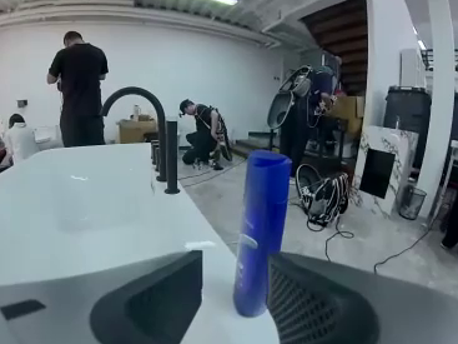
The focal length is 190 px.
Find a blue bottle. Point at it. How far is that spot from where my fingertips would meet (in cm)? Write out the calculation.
Where the fingertips would meet: at (221, 247), depth ~ 10.7 cm
Blue bottle: at (260, 232), depth ~ 15.1 cm
Forward = object depth - fingertip depth = 15.1 - 10.7 = 4.4 cm
Right of the fingertips ~ 3.0 cm
Down from the fingertips ~ 0.8 cm
Straight-line distance = sqrt(forward**2 + right**2 + down**2) = sqrt(4.4**2 + 3.0**2 + 0.8**2) = 5.4 cm
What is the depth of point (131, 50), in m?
3.033
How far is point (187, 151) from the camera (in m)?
2.861
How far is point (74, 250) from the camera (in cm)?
79.4
